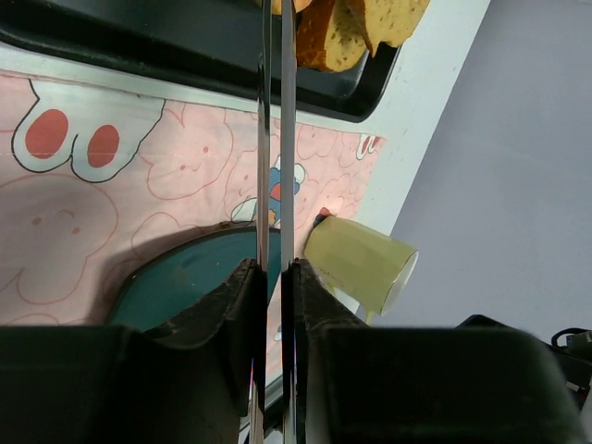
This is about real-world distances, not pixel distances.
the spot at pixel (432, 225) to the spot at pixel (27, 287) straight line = 720mm
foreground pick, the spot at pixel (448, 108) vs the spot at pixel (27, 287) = the spot at pixel (27, 287)
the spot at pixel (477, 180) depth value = 698mm
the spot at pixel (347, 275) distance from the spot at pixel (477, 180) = 451mm
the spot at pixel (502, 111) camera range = 660mm
